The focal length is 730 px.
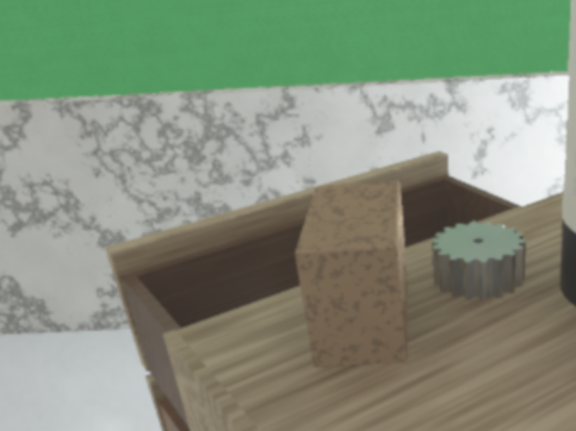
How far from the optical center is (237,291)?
54.3 centimetres

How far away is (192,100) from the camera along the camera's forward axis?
0.90m

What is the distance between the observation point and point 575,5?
0.30 metres

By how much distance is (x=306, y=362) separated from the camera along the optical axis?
13.23 inches

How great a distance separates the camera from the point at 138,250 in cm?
51.1
